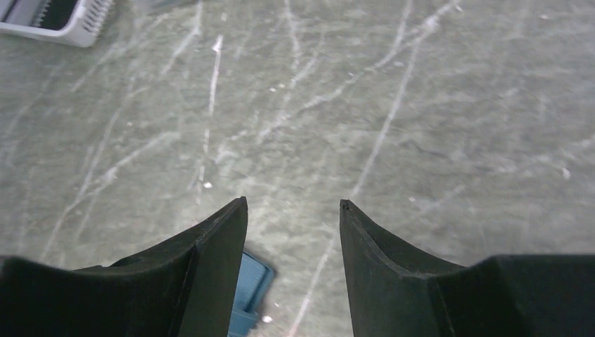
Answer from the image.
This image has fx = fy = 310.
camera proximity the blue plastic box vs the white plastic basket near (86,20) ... The blue plastic box.
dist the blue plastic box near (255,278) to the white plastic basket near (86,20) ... 36.4 cm.
